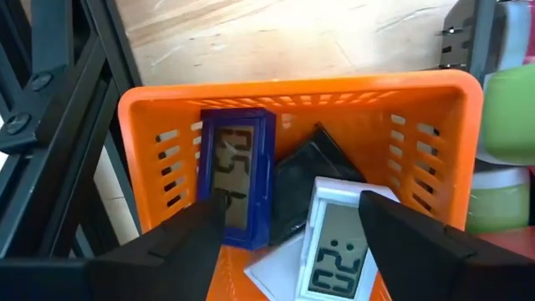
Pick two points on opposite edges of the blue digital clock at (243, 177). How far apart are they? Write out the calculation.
Real size ≈ 3.6 cm
Endpoints: (198, 176), (272, 179)
Apparent size = √((272 - 198)² + (179 - 176)²) = 74 px
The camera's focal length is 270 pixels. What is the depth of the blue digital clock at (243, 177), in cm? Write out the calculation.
Depth = focal length × real size / apparent size = 270 × 3.6 / 74 = 13.1 cm
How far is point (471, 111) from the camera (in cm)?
7.6
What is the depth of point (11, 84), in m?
0.141
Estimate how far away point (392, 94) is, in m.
0.088
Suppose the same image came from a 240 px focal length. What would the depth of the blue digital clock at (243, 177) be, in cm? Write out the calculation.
Depth = focal length × real size / apparent size = 240 × 3.6 / 74 = 11.7 cm
